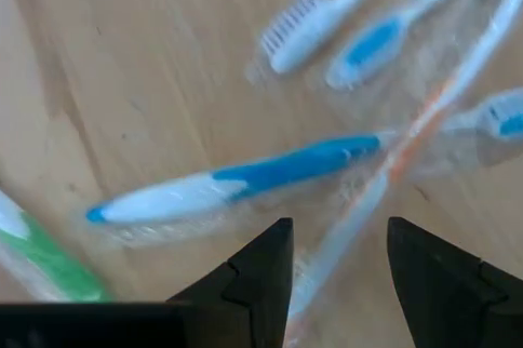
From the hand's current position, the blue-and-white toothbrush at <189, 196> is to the left.
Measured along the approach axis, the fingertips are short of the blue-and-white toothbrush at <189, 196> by 2 cm.
